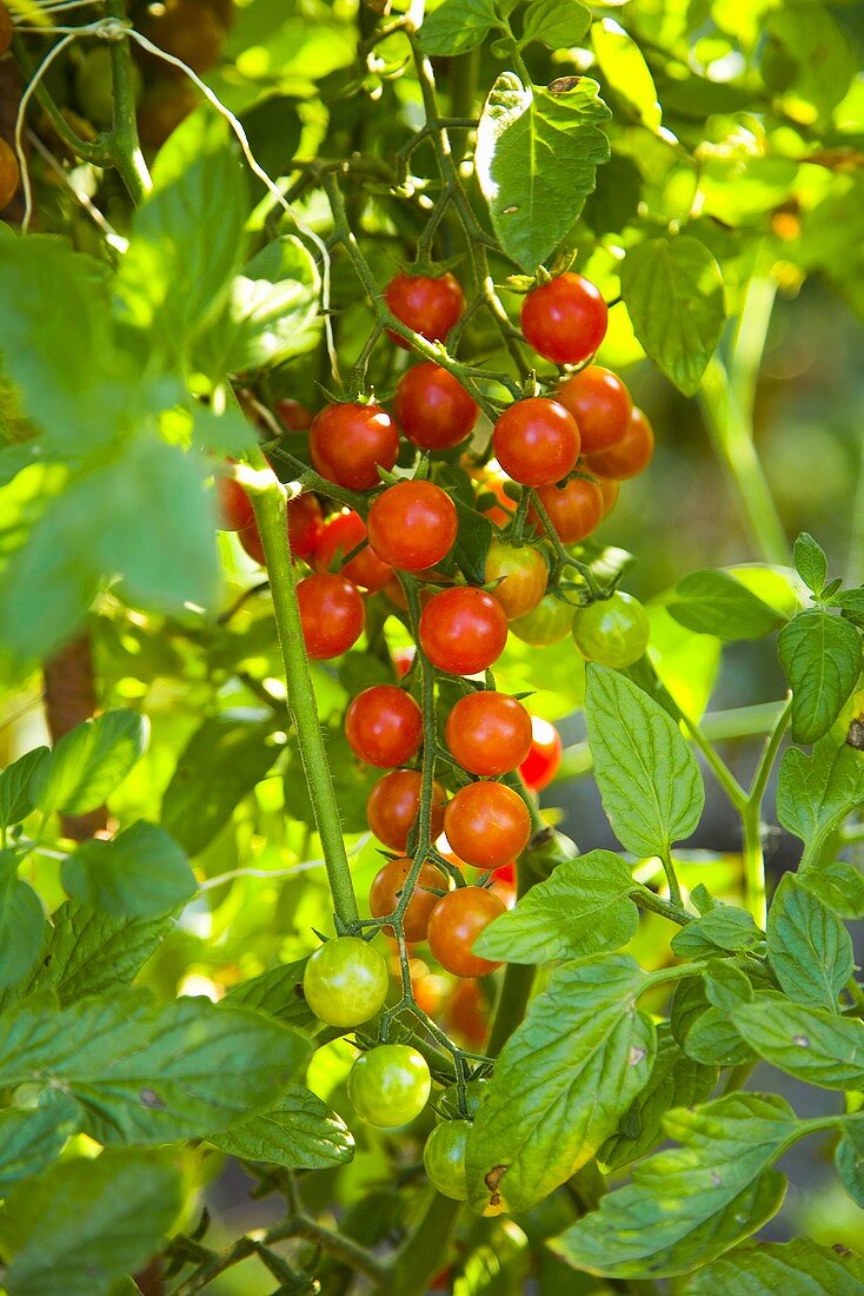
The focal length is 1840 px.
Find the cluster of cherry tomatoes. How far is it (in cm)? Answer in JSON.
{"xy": [452, 643], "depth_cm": 54.2}
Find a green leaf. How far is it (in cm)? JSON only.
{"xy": [562, 1084], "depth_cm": 49.1}
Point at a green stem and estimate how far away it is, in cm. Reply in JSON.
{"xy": [304, 689], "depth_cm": 51.5}
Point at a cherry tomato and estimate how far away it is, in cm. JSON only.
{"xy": [565, 319], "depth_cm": 56.9}
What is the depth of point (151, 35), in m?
0.688
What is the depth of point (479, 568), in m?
0.564
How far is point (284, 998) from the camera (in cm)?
54.8
